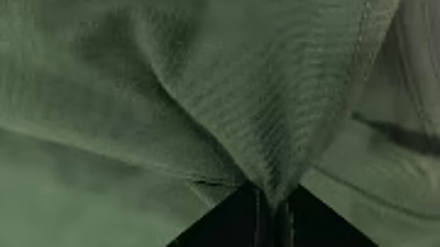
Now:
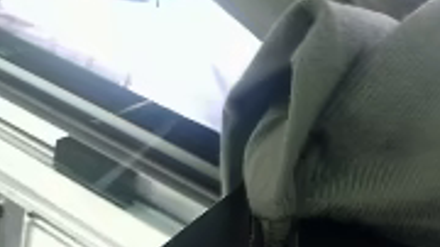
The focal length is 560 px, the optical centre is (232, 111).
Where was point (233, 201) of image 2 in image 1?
on the gripper
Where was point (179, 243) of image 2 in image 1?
on the gripper
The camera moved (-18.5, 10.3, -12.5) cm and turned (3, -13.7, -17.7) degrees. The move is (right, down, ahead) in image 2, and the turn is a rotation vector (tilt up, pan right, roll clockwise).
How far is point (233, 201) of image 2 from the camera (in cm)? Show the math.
Match in image 1: it moves with the camera, so can't triangulate
Estimated depth ≈ 14.0 cm
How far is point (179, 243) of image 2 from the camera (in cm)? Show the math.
Match in image 1: it moves with the camera, so can't triangulate
Estimated depth ≈ 11.8 cm
